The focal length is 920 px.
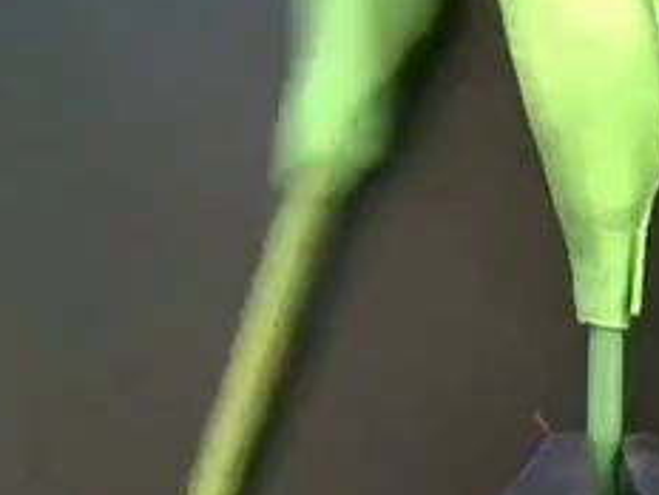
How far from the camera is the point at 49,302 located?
0.507 ft

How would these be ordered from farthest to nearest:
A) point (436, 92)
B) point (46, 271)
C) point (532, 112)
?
1. point (46, 271)
2. point (436, 92)
3. point (532, 112)

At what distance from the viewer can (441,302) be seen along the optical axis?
0.402 ft

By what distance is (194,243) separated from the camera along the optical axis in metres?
0.142

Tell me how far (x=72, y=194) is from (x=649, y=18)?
9.3cm

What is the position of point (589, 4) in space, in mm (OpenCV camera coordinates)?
(28, -27, 99)

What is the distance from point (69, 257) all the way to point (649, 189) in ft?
0.302

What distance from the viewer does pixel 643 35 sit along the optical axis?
0.099 m

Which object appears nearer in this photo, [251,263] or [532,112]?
[532,112]

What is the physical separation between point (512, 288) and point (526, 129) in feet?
0.068

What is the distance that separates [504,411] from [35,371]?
0.252 feet

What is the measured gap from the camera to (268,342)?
131 mm

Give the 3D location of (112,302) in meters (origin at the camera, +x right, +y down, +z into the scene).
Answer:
(-0.031, 0.009, 0.149)

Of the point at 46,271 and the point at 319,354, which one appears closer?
the point at 319,354

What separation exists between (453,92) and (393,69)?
0.42 inches

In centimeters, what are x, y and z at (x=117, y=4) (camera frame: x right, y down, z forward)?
(-3.0, -3.6, 15.2)

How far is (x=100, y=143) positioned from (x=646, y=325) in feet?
0.287

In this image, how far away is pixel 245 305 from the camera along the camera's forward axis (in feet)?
0.450

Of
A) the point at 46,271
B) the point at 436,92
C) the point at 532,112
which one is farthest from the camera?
the point at 46,271

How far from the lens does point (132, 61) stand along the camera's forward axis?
150mm

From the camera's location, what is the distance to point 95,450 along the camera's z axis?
149mm

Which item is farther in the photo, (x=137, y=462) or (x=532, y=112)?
(x=137, y=462)

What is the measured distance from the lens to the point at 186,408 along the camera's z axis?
14.1cm
